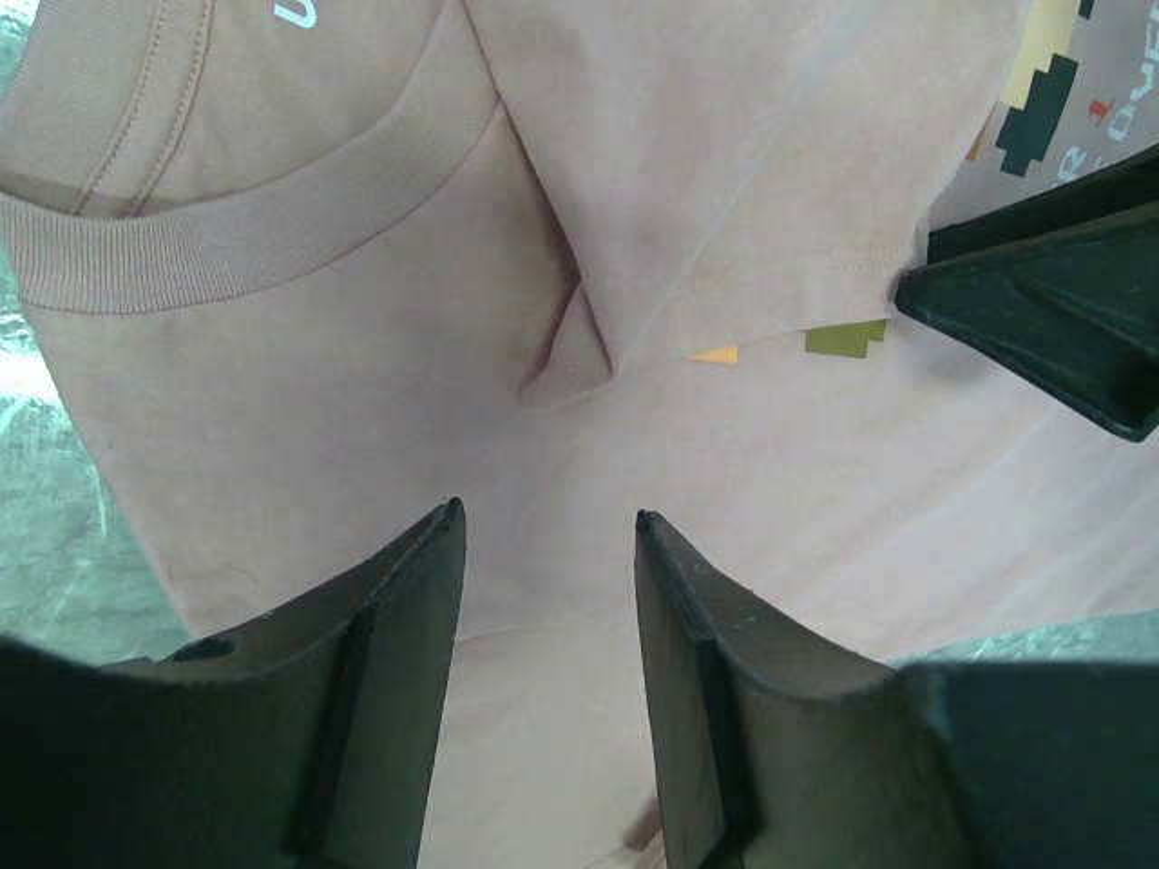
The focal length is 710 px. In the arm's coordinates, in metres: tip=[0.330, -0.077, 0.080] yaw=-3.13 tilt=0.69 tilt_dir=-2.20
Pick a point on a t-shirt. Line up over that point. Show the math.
T-shirt: at (359, 263)
Where the gripper would land: (456, 428)
Offset right in the picture ≈ -0.023 m
Offset up in the picture ≈ 0.048 m
Picture right, in the arm's axes = (cos(yaw), sin(yaw)) = (cos(-3.13), sin(-3.13)) = (-1.000, -0.012)
Picture up, in the arm's axes = (-sin(yaw), cos(yaw)) = (0.012, -1.000)
Move = offset right * picture right + offset up * picture up = -0.023 * (-1.000, -0.012) + 0.048 * (0.012, -1.000) = (0.024, -0.048) m
Target = tip + move = (0.330, -0.077) + (0.024, -0.048) = (0.354, -0.125) m
Distance to move = sqrt(0.024^2 + (-0.048)^2) = 0.054 m
Lined up to begin with (within 0.02 m)? 0.054 >= 0.02, so no
